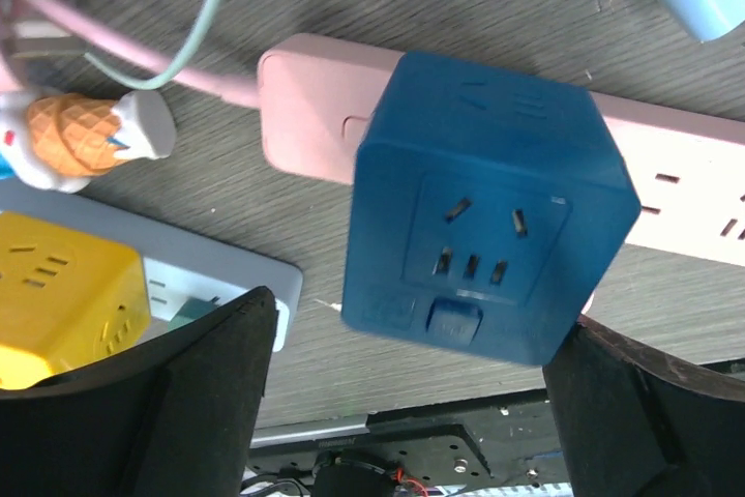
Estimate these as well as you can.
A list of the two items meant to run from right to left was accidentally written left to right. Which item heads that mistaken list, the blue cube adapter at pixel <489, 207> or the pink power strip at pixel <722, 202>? the blue cube adapter
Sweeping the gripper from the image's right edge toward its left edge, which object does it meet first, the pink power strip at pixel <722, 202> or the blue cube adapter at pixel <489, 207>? the pink power strip
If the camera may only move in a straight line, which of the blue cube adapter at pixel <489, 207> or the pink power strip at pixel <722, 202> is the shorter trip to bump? the blue cube adapter
